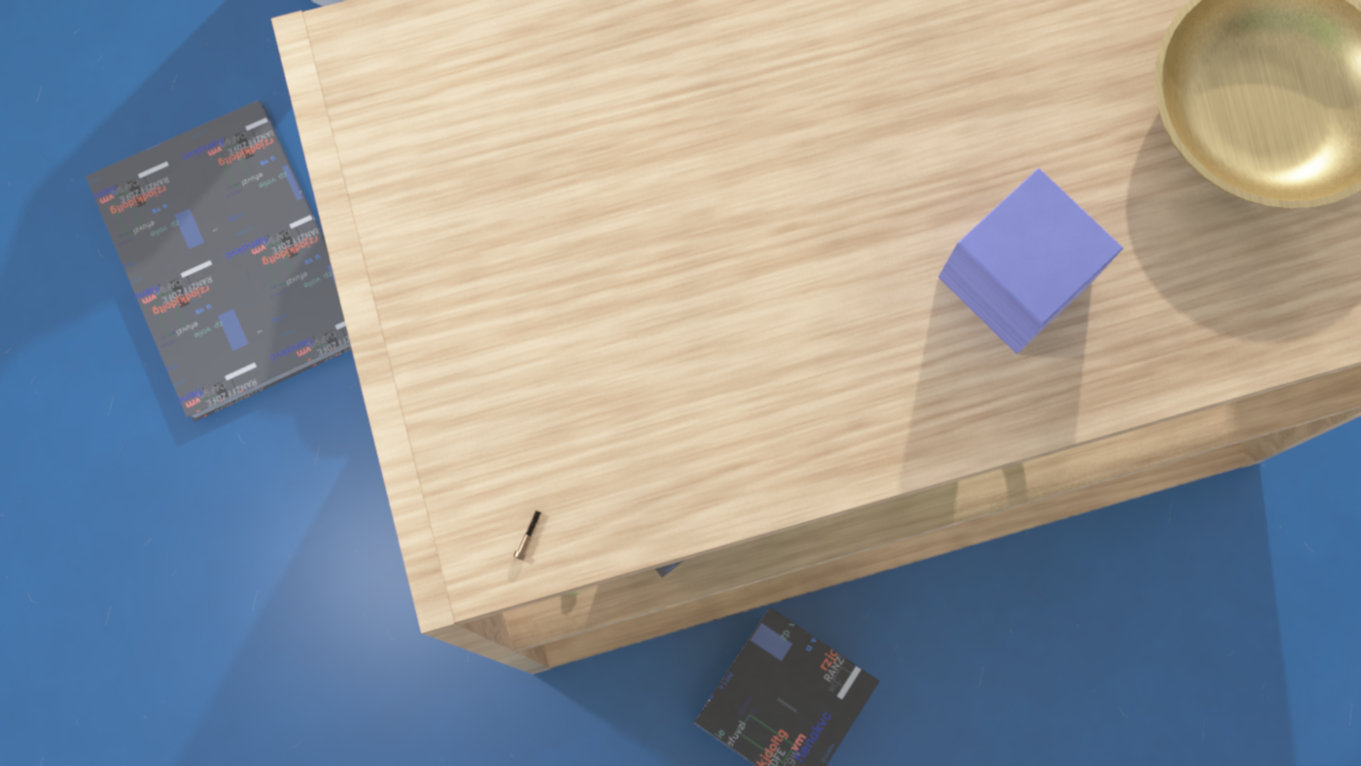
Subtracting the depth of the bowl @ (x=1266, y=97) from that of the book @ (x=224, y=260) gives 42.6 cm.
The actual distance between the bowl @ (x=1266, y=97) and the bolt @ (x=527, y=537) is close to 35.7 cm.
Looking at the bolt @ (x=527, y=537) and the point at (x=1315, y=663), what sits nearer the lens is the bolt @ (x=527, y=537).
